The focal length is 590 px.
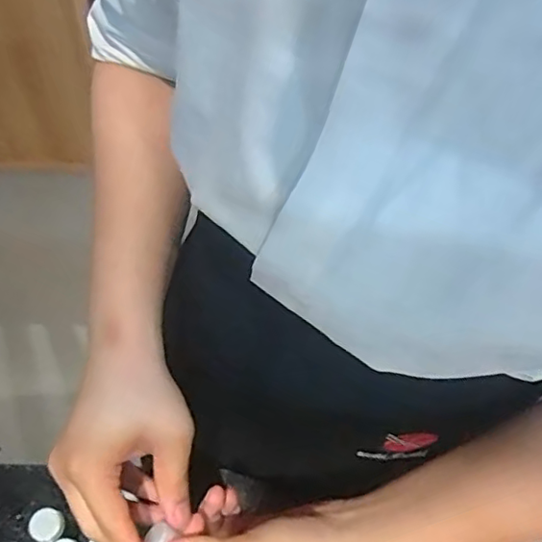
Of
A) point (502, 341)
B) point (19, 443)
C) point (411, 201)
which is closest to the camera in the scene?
point (411, 201)

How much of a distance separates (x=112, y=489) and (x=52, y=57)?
1.485 meters

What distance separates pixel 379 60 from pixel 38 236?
1.722m

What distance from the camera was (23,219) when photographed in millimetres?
1799

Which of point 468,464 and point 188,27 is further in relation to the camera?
point 468,464

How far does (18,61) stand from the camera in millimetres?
1588

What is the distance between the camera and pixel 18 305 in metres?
1.662

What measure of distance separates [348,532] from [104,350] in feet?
0.636

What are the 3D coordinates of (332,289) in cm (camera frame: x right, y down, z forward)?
(3.2, 1.0, 30.1)

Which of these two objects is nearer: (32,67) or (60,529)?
(60,529)

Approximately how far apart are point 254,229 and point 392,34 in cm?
13.0

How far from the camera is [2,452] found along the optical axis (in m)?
1.416

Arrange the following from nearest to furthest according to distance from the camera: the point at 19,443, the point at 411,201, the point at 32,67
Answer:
the point at 411,201 < the point at 19,443 < the point at 32,67

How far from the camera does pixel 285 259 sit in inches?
11.78

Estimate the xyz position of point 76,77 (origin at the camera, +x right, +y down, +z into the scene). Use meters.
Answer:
(-0.537, -0.534, 1.641)

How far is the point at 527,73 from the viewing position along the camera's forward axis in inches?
8.17

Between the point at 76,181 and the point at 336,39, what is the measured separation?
1759 millimetres

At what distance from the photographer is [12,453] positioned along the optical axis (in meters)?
1.431

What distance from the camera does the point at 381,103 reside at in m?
0.236

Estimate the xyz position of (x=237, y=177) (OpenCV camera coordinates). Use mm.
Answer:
(-17, -49, 313)

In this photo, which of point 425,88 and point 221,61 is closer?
point 425,88

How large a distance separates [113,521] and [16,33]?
1466 mm

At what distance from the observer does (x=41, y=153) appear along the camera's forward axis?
185.4 cm
